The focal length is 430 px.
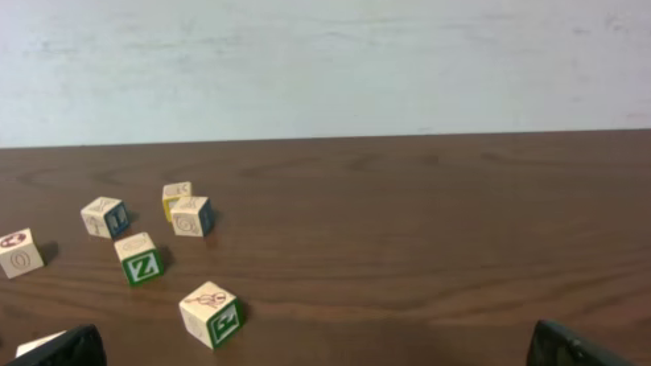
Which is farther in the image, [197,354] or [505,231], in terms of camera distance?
[505,231]

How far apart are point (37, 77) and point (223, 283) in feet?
1.50

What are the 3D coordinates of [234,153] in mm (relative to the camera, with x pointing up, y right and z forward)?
(39, -125, 583)

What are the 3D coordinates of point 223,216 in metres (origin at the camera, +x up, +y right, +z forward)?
(-0.035, -0.108, 0.451)

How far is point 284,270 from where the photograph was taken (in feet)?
1.22

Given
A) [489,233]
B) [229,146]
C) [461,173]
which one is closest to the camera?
[489,233]

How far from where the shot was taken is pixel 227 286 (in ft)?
1.17

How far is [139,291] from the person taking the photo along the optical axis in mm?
354

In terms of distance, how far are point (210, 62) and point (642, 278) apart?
513 mm

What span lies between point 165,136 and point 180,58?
0.12 metres

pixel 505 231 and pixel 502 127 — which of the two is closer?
pixel 505 231

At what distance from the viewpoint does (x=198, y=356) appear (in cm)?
29.2

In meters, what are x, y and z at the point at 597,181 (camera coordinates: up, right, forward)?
(0.001, 0.297, 0.479)

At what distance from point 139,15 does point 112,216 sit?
275 millimetres

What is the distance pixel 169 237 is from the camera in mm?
421

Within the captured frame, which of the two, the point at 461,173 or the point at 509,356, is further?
the point at 461,173

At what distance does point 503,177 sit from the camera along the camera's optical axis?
49.7 centimetres

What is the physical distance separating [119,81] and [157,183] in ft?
0.56

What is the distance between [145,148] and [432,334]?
1.594 feet

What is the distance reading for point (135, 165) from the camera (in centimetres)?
56.9

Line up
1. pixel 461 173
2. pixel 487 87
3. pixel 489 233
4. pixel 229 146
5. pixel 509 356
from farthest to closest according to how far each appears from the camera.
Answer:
pixel 229 146 → pixel 487 87 → pixel 461 173 → pixel 489 233 → pixel 509 356

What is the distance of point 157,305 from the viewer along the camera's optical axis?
337 mm

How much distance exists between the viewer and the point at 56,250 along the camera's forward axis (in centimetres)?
40.8
